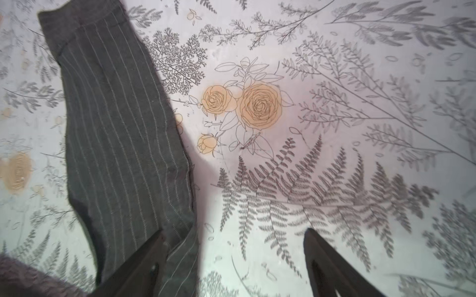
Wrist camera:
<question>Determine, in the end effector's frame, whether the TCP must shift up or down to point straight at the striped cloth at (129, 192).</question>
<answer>down</answer>
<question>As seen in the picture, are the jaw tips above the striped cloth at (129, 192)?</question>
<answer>no</answer>
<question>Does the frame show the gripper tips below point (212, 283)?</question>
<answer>no</answer>
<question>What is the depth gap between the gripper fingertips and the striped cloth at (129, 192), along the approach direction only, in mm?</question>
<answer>61 millimeters</answer>
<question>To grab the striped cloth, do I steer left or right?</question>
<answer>left</answer>
